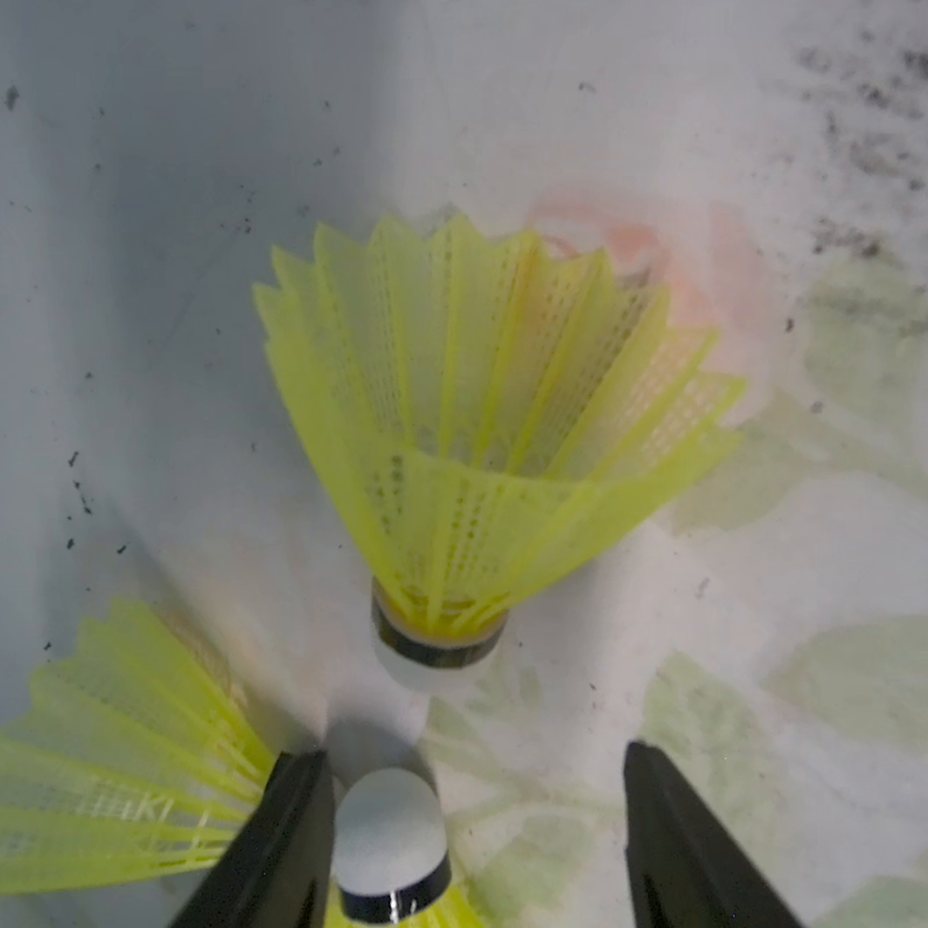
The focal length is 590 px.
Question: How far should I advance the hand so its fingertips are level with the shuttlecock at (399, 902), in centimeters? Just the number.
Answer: 1.1

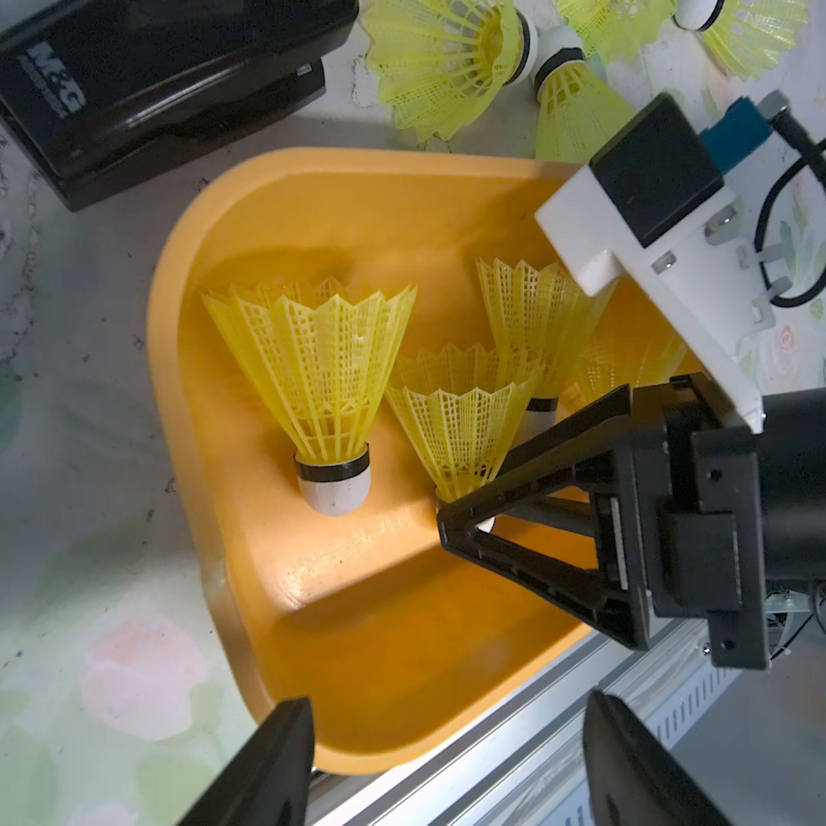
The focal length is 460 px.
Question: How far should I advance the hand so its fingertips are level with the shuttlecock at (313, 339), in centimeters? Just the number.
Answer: 6.4

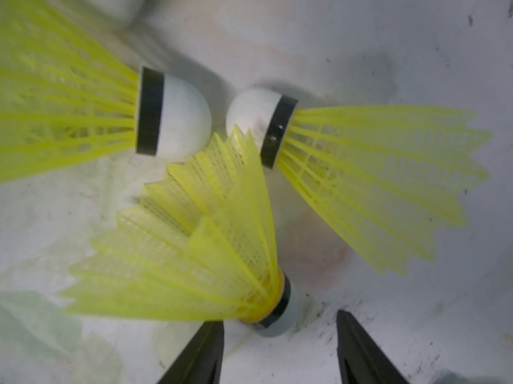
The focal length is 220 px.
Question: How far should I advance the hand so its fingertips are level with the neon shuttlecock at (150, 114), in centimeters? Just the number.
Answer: 1.0

